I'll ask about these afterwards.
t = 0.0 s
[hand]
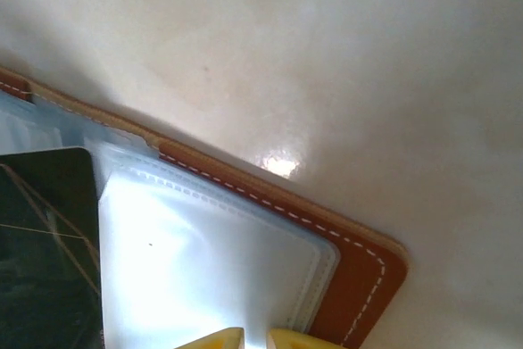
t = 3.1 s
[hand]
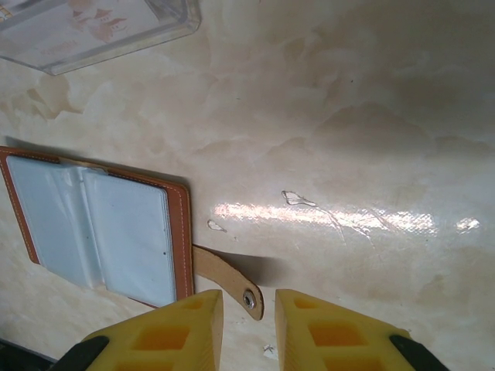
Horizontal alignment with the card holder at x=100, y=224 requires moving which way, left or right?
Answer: left
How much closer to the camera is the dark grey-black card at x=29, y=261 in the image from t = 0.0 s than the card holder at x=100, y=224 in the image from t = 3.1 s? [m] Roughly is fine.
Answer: 0.11 meters
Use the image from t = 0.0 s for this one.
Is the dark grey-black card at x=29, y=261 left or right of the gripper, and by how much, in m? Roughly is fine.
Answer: left by 0.06 meters
